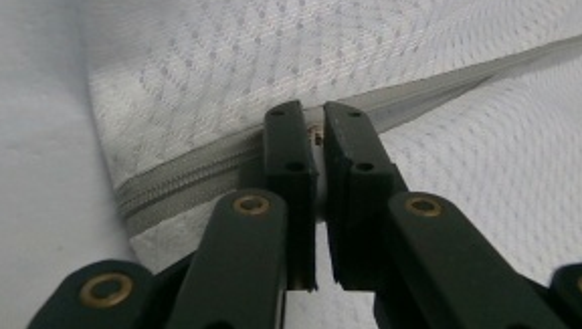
How far back from the lens is point (x=5, y=154)? ~9.4 cm
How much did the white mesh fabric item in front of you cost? I can't tell what it cost from this photo.
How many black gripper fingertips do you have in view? I can see two black gripper fingertips.
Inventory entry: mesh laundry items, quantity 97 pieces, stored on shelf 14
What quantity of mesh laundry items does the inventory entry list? 97 pieces
Is it point (x=253, y=263) or point (x=465, y=73) that's farther from the camera? point (x=465, y=73)
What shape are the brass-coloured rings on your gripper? The brass-coloured rings are round.
Looking at this photo, is the grey zipper located at (x=188, y=174) or point (x=314, y=132) farther from where the picture was taken? point (x=314, y=132)
